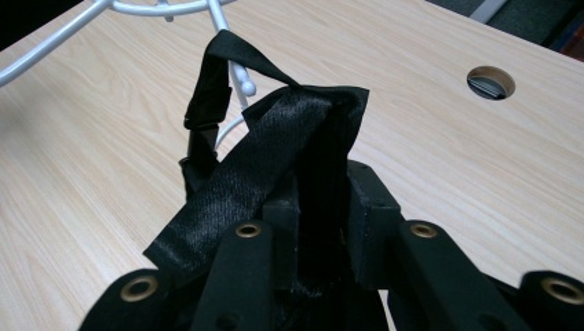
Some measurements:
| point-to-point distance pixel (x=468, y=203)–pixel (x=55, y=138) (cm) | 44.7 |
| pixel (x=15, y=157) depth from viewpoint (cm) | 33.8 |
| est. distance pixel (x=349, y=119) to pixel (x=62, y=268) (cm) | 31.3 |
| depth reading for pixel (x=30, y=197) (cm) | 31.3 |
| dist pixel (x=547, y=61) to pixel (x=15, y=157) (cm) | 60.9 |
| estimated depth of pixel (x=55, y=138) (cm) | 34.6 |
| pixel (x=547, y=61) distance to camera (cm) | 33.2 |
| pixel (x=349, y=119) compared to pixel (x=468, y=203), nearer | pixel (x=349, y=119) |
